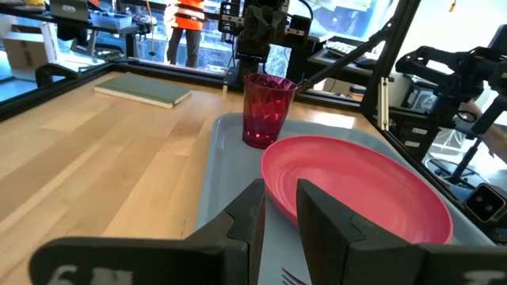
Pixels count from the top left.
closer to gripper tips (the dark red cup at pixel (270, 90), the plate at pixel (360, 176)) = the dark red cup
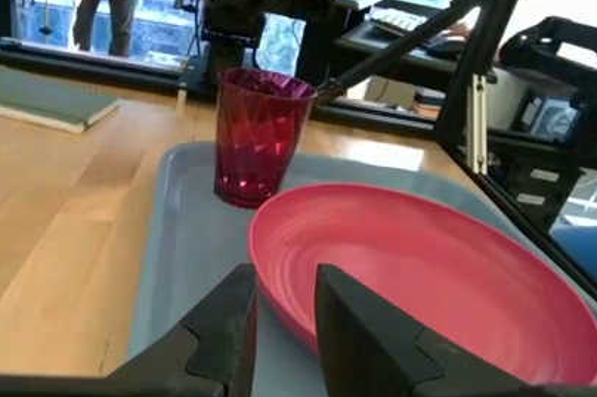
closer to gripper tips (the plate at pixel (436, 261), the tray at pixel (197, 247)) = the tray
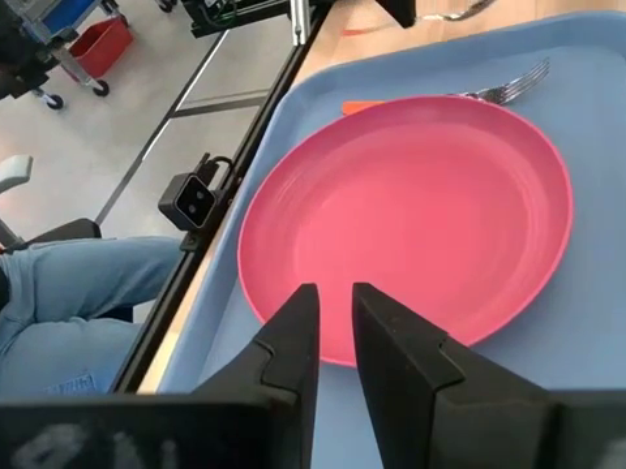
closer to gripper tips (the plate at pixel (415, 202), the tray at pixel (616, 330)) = the tray
